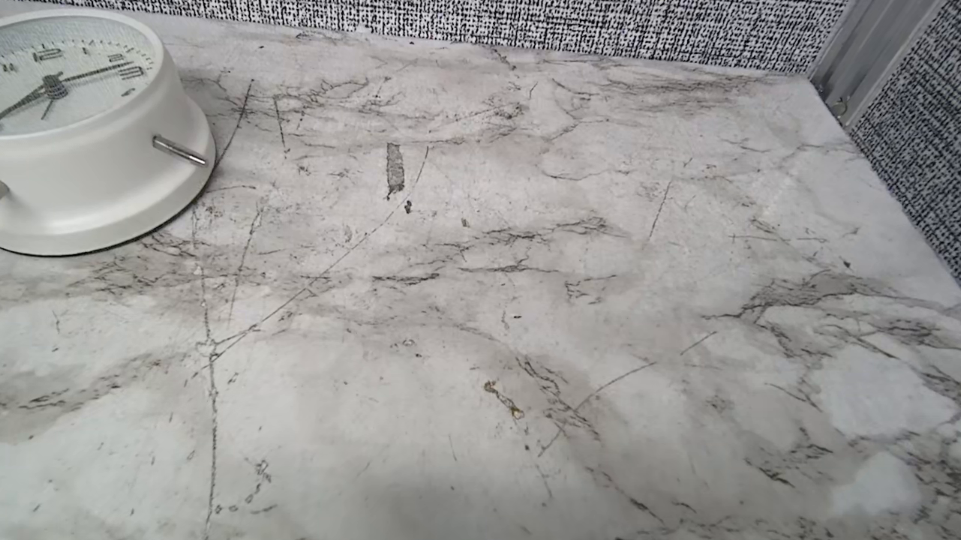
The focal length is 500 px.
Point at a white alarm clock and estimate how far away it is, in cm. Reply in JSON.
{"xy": [83, 154], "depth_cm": 20.3}
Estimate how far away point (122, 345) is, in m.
0.200
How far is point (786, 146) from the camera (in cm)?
31.4
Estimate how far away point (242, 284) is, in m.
0.222
